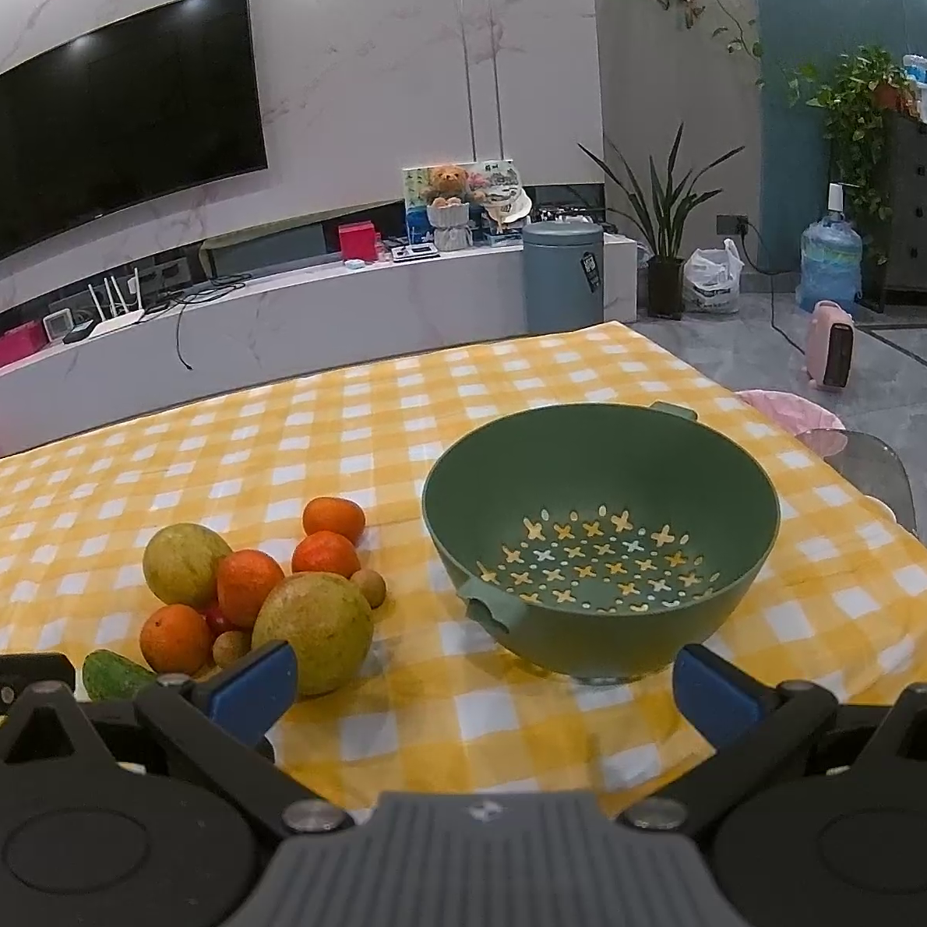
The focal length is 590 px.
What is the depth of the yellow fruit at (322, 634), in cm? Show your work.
True size ≈ 6.0 cm
Opposite edges: (274, 588), (358, 669)
Size in pixels = √((358 - 274)² + (669 - 588)²) = 117 px
Distance from the camera = focal length · true size / size in pixels = 590 · 6.0 / 117 = 30.3 cm
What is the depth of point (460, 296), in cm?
181.5
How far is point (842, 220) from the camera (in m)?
1.892
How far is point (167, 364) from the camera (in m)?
1.666
